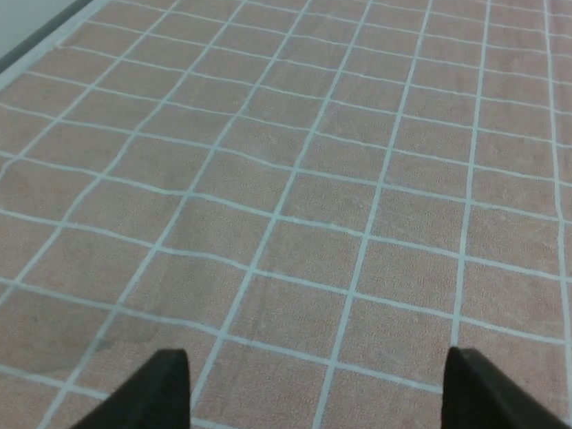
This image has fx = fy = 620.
The depth of the surface at (x=165, y=423) is 9.7 centimetres.
Of the surface at (x=367, y=116) and the surface at (x=112, y=390), the camera is farther from the surface at (x=367, y=116).
Of the two, the surface at (x=76, y=374) and the surface at (x=565, y=180), the one nearest the camera is the surface at (x=76, y=374).
